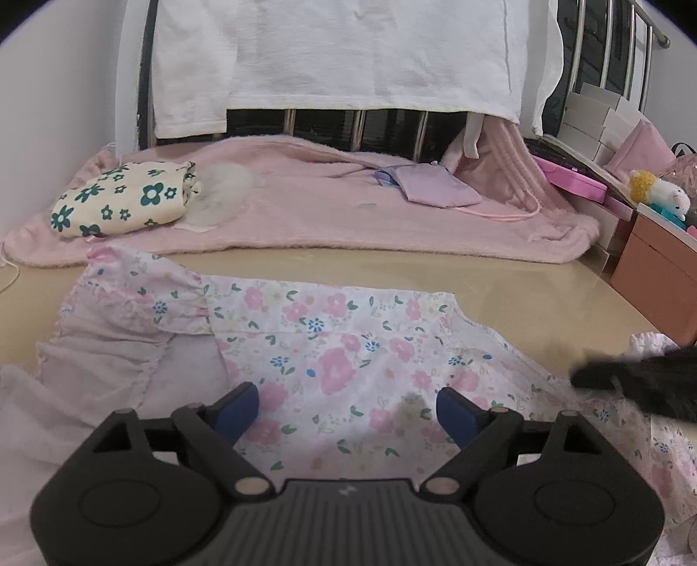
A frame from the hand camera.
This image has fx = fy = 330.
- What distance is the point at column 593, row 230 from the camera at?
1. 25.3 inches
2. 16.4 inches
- 2.
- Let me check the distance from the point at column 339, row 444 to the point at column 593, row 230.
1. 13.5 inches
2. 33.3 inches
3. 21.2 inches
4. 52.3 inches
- 3.
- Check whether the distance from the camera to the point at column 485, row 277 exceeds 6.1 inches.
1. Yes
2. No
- 1.
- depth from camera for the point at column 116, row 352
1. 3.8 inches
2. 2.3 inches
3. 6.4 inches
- 3.
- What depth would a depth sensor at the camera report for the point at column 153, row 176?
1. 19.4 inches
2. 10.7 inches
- 2.
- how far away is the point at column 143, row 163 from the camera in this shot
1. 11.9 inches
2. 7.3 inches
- 1.
